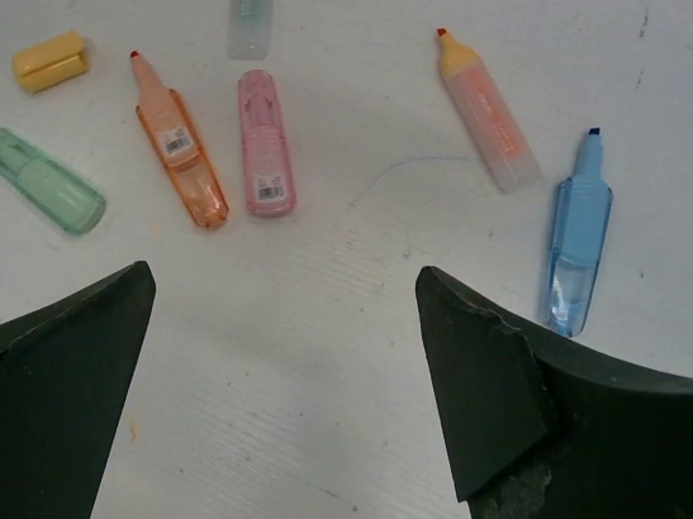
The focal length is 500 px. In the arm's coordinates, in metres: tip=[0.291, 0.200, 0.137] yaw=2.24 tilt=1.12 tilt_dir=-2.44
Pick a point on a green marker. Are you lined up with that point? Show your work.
Green marker: pixel (63, 196)
Where the gripper would land if lowered straight down: (305, 305)
Gap right in the picture ≈ -0.131 m
Gap up in the picture ≈ 0.057 m
Picture right, in the arm's axes = (cos(yaw), sin(yaw)) = (cos(2.24), sin(2.24)) = (-0.620, 0.784)
Picture up, in the arm's axes = (-sin(yaw), cos(yaw)) = (-0.784, -0.620)
Move = gap right × picture right + gap up × picture up = -0.131 × (-0.620, 0.784) + 0.057 × (-0.784, -0.620) = (0.037, -0.138) m
New position = tip + move = (0.291, 0.200) + (0.037, -0.138) = (0.328, 0.062) m
Length of the move = √(0.037² + (-0.138)²) = 0.143 m
Lined up (within 0.02 m)? 0.143 ≥ 0.02, so no
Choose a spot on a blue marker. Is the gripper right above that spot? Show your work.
Blue marker: pixel (584, 195)
Where the gripper would land if lowered straight down: (305, 305)
Gap right in the picture ≈ 0.148 m
Gap up in the picture ≈ 0.058 m
Picture right, in the arm's axes = (cos(yaw), sin(yaw)) = (cos(2.24), sin(2.24)) = (-0.620, 0.784)
Picture up, in the arm's axes = (-sin(yaw), cos(yaw)) = (-0.784, -0.620)
Move = gap right × picture right + gap up × picture up = 0.148 × (-0.620, 0.784) + 0.058 × (-0.784, -0.620) = (-0.137, 0.080) m
New position = tip + move = (0.291, 0.200) + (-0.137, 0.080) = (0.154, 0.280) m
Length of the move = √((-0.137)² + 0.080²) = 0.159 m
Lined up (within 0.02 m)? 0.159 ≥ 0.02, so no
